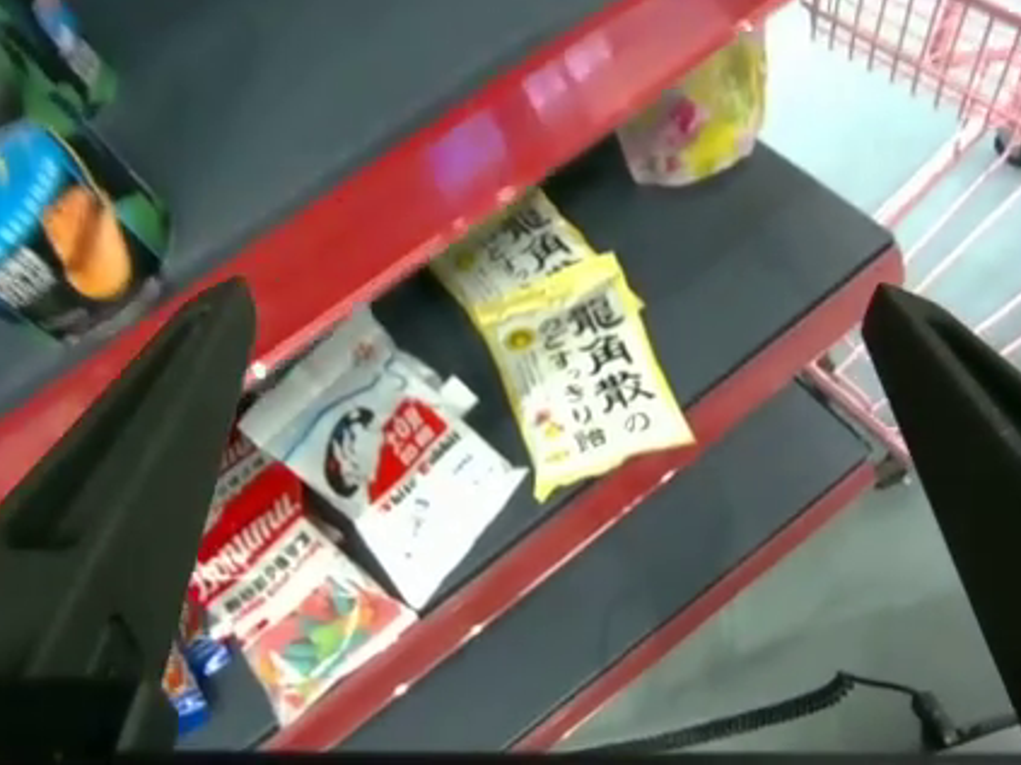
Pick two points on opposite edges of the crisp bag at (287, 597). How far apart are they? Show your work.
Actual size ≈ 16.1 cm
Edge pixels: (220, 518), (349, 671)
Size in pixels = sqrt((349 - 220)^2 + (671 - 518)^2) = 200 px
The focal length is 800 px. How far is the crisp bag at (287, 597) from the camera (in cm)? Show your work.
Depth = focal length * actual size / size in pixels = 800 * 16.1 / 200 = 64.4 cm
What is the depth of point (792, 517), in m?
0.969
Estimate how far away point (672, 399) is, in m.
0.633
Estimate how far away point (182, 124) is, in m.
0.315
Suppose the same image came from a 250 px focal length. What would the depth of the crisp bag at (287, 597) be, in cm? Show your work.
Depth = focal length * actual size / size in pixels = 250 * 16.1 / 200 = 20.1 cm
